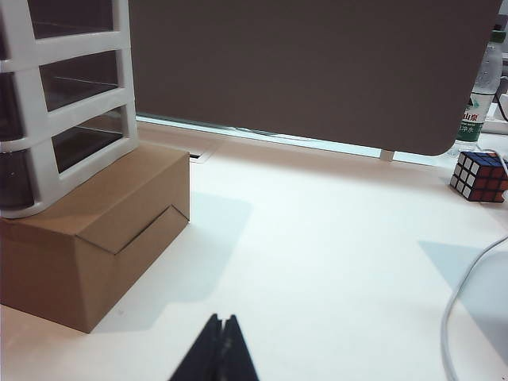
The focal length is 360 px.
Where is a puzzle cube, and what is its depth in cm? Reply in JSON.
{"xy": [479, 177], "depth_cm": 53.8}
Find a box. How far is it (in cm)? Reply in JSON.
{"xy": [96, 238], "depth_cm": 26.4}
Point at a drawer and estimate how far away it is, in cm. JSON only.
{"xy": [48, 103], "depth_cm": 25.5}
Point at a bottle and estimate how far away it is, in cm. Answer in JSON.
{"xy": [476, 110], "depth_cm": 67.5}
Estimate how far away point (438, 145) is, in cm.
63.0
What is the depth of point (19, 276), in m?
0.265
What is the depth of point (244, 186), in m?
0.527
